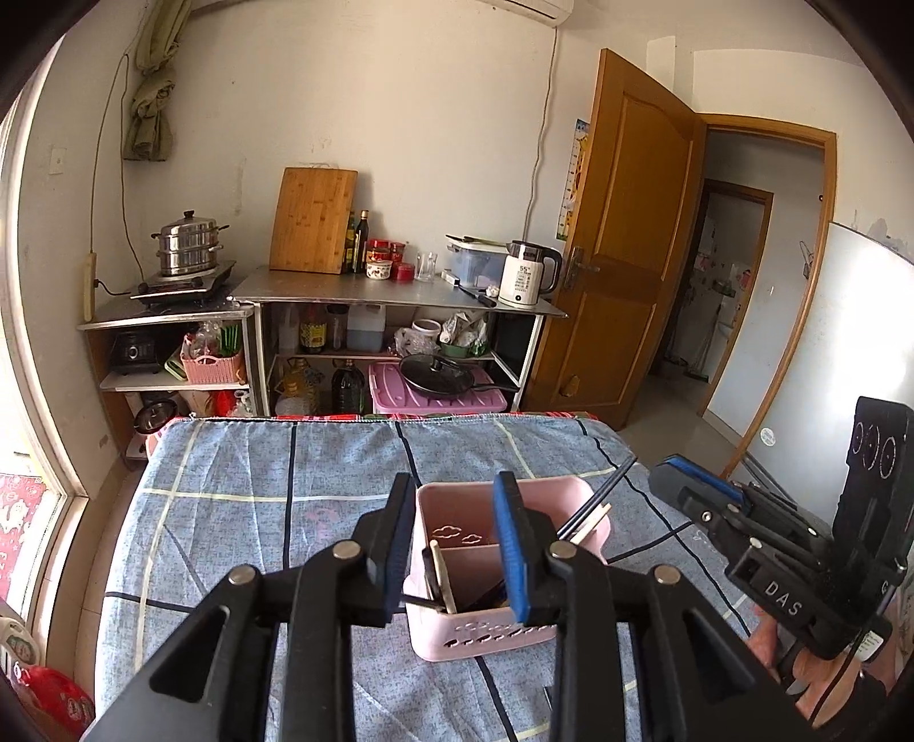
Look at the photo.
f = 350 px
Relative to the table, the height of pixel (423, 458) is 0.0 cm.
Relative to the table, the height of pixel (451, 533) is 8.6 cm.
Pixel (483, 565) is 9.8 cm above the table.
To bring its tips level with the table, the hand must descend 22.9 cm.
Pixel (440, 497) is 12.5 cm above the table.
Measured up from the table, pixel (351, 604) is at 24.8 cm.
